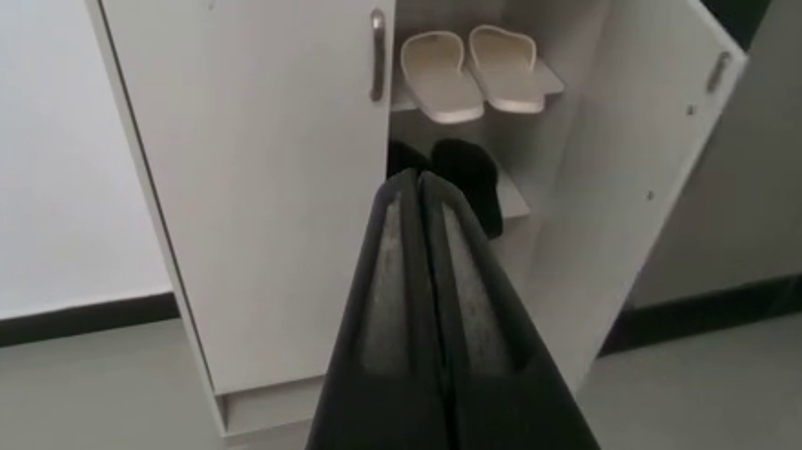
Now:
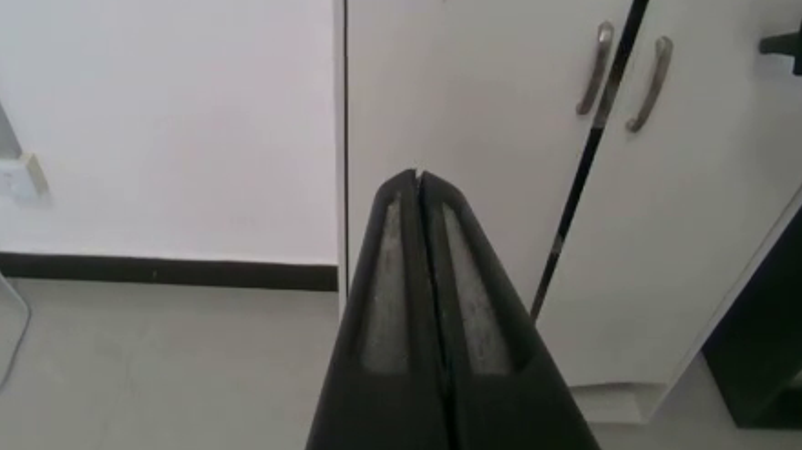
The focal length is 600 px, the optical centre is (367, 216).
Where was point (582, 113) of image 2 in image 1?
[376, 99]
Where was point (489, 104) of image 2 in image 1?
[284, 105]
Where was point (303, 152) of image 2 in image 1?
[125, 179]
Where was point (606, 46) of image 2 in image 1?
[381, 32]
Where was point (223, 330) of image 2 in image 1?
[77, 383]
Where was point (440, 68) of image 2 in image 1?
[224, 75]
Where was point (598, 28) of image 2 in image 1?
[370, 16]
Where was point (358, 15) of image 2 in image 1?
[121, 33]
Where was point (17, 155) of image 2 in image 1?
out of view
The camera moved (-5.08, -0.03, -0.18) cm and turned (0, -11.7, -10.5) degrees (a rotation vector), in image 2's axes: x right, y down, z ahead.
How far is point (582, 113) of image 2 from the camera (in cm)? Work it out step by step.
In image 1: (376, 99)
Lens distortion: small
With the camera's turn undone = (376, 99) rotated by (0, 11.7, 10.5) degrees = (522, 111)
Shift in x = 522 - 582 = -60 px
Pixels from centre = 522 - 367 = 155 px
Depth = (focal length × move right - pixels from centre × move ahead) / shift = (600 × (-5.08) - 155 × (-0.18)) / (-60) = (-3048 - (-27.9)) / (-60) = -3020.1 / (-60) = 50.3 cm
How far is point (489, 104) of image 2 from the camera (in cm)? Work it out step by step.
In image 1: (284, 105)
Lens distortion: small
With the camera's turn undone = (284, 105) rotated by (0, 11.7, 10.5) degrees = (428, 103)
Shift in x = 428 - 489 = -61 px
Pixels from centre = 428 - 367 = 61 px
Depth = (focal length × move right - pixels from centre × move ahead) / shift = (600 × (-5.08) - 61 × (-0.18)) / (-61) = (-3048 - (-10.98)) / (-61) = -3037.02 / (-61) = 49.8 cm
